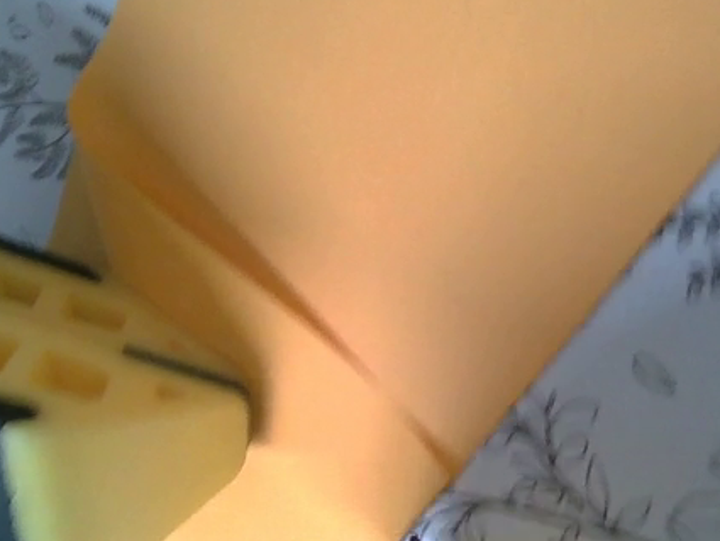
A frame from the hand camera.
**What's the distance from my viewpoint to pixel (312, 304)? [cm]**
About 10.7 cm.

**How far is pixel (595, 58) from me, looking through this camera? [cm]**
About 7.7 cm.

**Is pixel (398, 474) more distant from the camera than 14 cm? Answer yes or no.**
No.

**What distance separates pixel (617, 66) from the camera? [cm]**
About 7.6 cm.

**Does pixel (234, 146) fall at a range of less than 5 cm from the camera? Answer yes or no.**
No.

